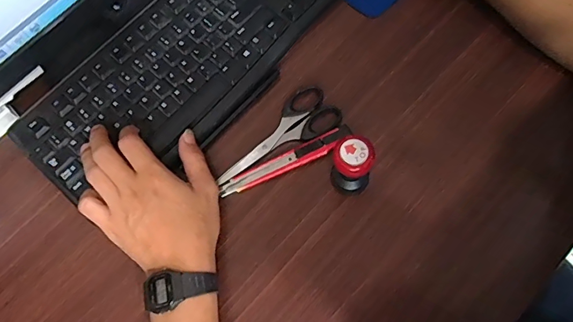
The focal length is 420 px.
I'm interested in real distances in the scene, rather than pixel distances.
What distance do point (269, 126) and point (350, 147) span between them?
118 mm

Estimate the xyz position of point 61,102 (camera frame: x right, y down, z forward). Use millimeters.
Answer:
(-235, -61, 441)

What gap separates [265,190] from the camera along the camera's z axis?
0.422 meters

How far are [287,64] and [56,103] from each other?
0.810 ft

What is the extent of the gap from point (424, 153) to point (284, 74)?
0.171 m

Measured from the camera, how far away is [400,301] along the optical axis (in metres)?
0.397

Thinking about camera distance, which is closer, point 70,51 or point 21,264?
point 21,264

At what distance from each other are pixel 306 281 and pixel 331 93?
19.7 cm

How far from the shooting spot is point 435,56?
17.85 inches

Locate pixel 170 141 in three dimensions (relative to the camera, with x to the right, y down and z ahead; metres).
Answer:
(-0.118, -0.019, 0.430)

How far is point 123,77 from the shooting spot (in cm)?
44.8

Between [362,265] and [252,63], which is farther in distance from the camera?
[252,63]

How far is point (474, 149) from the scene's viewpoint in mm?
440

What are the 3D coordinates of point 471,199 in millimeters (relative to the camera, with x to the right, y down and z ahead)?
(189, 40, 429)

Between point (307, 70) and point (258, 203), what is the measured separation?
6.14 inches

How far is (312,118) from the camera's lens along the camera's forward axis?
44.1cm

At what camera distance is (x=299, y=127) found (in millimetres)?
440

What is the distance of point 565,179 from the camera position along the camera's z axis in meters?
0.428

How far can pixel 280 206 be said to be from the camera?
1.366ft

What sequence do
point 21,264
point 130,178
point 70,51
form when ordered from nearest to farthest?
point 130,178
point 21,264
point 70,51

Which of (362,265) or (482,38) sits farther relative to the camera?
(482,38)

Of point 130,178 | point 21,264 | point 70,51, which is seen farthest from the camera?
point 70,51

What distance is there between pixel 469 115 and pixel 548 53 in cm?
10.2
